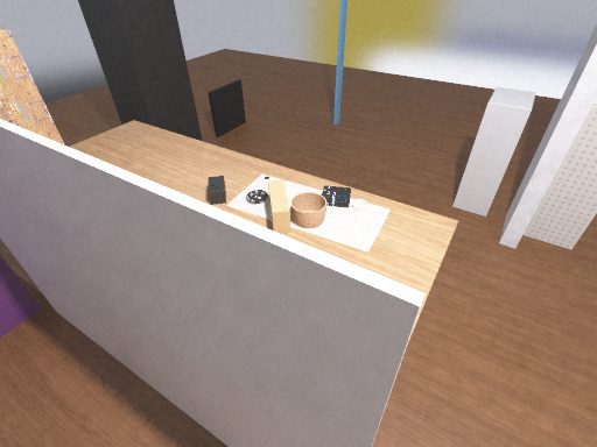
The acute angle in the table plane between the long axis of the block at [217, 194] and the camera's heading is 10 degrees.
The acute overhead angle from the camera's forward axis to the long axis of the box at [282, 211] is 8 degrees.
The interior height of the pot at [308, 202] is 6.7 cm.
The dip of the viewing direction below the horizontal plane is 39 degrees.
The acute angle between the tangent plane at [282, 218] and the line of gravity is 1 degree.
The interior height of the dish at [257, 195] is 1.2 cm.
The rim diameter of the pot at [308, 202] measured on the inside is 10.8 cm.
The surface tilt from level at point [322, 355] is 90 degrees.
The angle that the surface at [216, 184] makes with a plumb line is 90 degrees.
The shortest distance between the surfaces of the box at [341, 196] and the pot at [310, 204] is 3.1 cm.
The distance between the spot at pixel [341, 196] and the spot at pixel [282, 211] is 25.2 cm.
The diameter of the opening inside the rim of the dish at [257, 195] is 7.0 cm.
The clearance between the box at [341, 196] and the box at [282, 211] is 12.5 cm.
